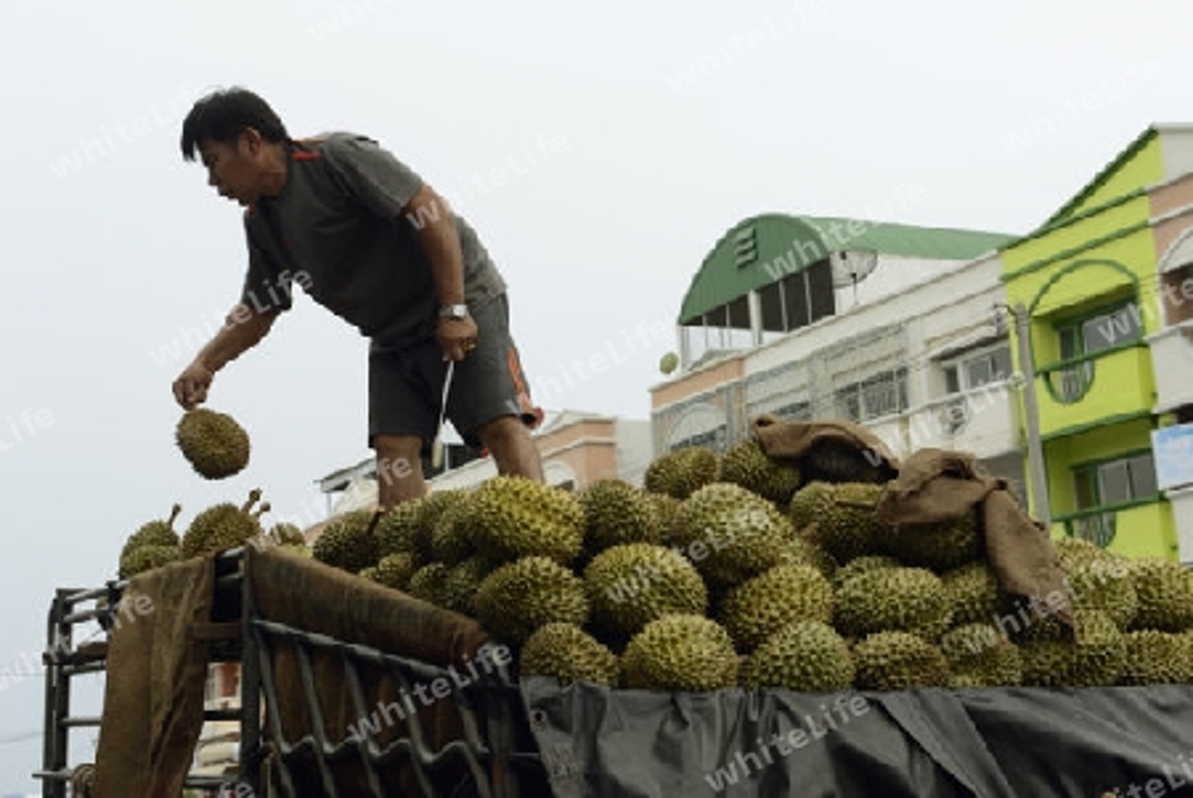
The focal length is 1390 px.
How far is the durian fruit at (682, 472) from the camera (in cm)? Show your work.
Endpoints: (647, 490), (716, 455)
True size: about 23.2 cm
Size in the image = sqrt((716 - 647)^2 + (490 - 455)^2) = 77 px
Depth = focal length * true size / size in the image = 1390 * 23.2 / 77 = 418.8 cm
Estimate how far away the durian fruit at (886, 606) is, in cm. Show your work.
Endpoints: (835, 604), (952, 604)
True size: about 27.1 cm
Size in the image = 952 - 835 = 117 px
Depth = focal length * true size / size in the image = 1390 * 27.1 / 117 = 322.0 cm
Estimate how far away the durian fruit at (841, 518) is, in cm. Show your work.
Endpoints: (792, 522), (878, 522)
True size: about 21.9 cm
Size in the image = 878 - 792 = 86 px
Depth = focal length * true size / size in the image = 1390 * 21.9 / 86 = 354.0 cm
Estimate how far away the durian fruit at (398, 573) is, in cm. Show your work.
Endpoints: (374, 568), (417, 568)
True size: about 11.4 cm
Size in the image = 417 - 374 = 43 px
Depth = focal length * true size / size in the image = 1390 * 11.4 / 43 = 368.5 cm
